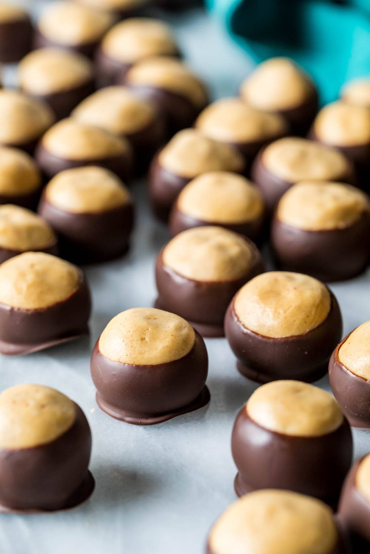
The actual distance between the chocolate coating at (290, 459) and the dimpled peanut butter top at (146, 337) is close to 5.3 cm.
In camera coordinates, the dimpled peanut butter top at (146, 337) has a depth of 27.1 cm.
Seen from the camera, the chocolate coating at (290, 459) lies at a depth of 24.1 cm.
From where the picture was taken, the round candy at (283, 327) is about 28.0 cm away.
The surface at (288, 463) is at a depth of 24.1 cm.
